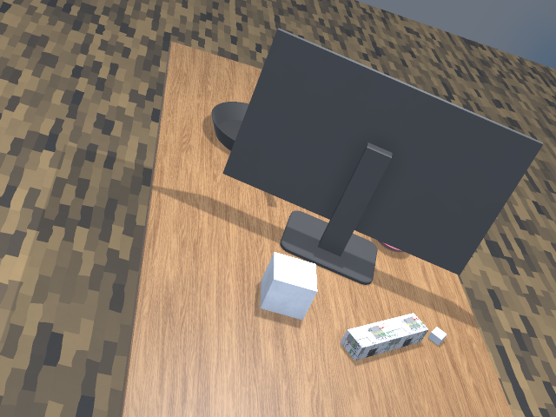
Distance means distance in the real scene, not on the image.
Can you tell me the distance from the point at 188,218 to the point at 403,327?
50.3 centimetres

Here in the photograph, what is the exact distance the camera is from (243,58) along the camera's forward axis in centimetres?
433.0

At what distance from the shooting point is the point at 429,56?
5.582m

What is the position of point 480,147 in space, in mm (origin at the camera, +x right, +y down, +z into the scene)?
(409, -123, 1532)

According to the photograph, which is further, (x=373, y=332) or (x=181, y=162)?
(x=181, y=162)

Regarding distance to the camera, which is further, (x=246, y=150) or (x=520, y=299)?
(x=520, y=299)

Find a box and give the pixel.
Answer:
(383, 336)

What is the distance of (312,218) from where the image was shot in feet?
5.843

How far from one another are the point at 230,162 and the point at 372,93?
0.349 meters

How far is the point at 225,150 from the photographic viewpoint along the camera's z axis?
1912 millimetres

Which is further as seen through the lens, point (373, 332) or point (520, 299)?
point (520, 299)

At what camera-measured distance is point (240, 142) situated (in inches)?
64.31

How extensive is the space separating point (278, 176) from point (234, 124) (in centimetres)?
42.3

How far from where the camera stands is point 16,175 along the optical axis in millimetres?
2746

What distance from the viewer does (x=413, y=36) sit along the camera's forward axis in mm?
5844

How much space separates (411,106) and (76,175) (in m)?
1.706

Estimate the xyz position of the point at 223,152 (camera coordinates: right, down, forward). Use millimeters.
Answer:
(-136, -140, 1902)

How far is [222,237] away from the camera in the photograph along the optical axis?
1614 millimetres
